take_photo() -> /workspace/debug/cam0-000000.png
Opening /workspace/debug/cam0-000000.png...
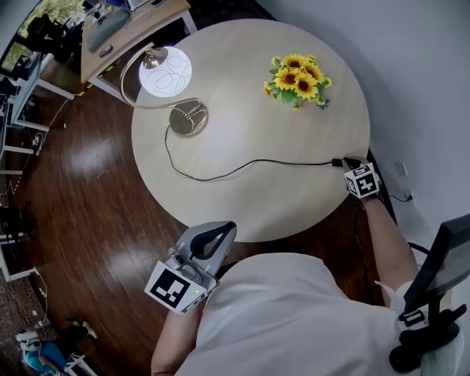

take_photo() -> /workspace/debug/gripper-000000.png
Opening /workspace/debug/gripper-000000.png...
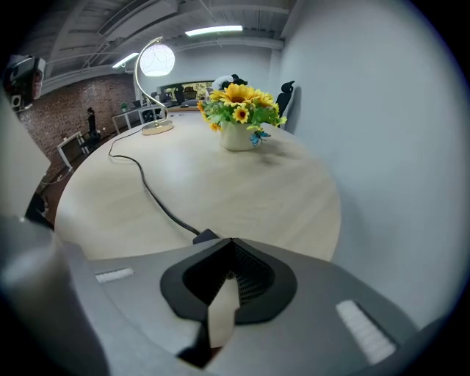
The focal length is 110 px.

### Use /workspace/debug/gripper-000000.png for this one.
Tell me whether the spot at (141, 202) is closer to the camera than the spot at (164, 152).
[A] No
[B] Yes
[B] Yes

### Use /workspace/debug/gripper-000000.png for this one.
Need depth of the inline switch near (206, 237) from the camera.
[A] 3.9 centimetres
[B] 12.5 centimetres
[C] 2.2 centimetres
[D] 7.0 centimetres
[B] 12.5 centimetres

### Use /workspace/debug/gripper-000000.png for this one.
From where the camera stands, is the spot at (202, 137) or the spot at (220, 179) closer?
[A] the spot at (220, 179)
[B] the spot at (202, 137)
[A] the spot at (220, 179)

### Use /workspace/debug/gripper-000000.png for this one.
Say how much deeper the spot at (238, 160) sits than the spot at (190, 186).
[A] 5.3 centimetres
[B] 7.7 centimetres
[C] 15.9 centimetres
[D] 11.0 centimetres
[B] 7.7 centimetres

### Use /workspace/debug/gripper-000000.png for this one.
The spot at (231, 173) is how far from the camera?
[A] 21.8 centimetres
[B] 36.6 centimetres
[A] 21.8 centimetres

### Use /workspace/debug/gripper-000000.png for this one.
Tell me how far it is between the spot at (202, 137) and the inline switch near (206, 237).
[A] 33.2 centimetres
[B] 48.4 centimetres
[A] 33.2 centimetres

